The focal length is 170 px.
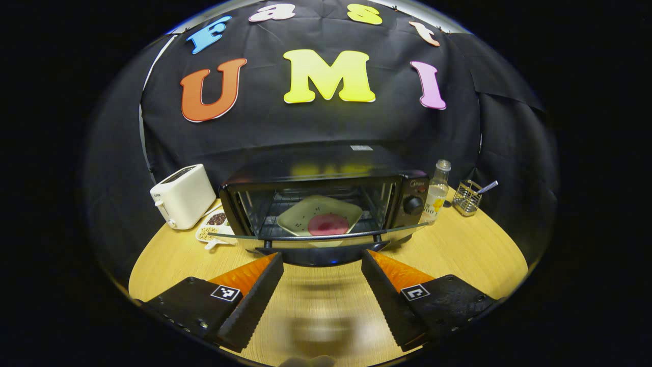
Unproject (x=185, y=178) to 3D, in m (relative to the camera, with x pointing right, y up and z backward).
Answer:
(-0.384, 0.028, -0.328)

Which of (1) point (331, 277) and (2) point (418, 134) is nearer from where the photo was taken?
(1) point (331, 277)

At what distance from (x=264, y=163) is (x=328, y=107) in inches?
13.78

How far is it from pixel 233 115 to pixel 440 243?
74.3 cm

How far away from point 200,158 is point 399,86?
0.832m

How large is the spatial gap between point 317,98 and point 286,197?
0.385 metres

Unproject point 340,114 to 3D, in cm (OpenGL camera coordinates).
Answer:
(5.4, 28.3, -50.6)

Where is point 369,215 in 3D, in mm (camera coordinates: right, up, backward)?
(92, -66, -316)

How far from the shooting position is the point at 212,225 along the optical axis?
1.114 ft

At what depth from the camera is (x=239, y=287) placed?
75 millimetres

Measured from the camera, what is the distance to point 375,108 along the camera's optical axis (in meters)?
0.507

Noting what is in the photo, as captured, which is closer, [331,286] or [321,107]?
[331,286]

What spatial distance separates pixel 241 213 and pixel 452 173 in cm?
90.5

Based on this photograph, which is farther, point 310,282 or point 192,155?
point 192,155

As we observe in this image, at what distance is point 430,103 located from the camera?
49.5cm

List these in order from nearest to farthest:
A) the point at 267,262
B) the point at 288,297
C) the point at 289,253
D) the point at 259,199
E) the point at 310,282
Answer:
the point at 267,262, the point at 289,253, the point at 288,297, the point at 310,282, the point at 259,199

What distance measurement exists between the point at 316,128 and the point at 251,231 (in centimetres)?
42.0

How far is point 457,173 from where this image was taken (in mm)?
648

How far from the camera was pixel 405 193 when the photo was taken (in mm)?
217

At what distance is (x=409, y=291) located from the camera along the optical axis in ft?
0.207

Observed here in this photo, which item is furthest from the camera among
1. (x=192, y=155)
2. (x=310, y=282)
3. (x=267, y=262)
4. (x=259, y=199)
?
(x=192, y=155)

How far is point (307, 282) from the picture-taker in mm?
238

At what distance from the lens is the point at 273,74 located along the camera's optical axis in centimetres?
41.7
